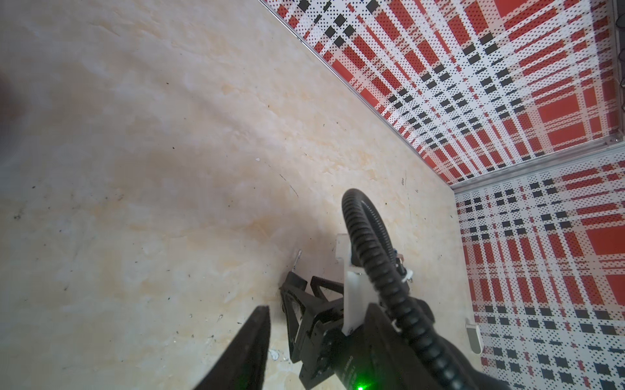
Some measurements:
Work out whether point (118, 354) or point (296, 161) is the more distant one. Point (296, 161), I'd say.
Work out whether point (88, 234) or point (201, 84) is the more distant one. Point (201, 84), I'd say.
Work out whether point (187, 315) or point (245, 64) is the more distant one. Point (245, 64), I'd say.
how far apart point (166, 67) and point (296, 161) I'd say 21.5 cm.
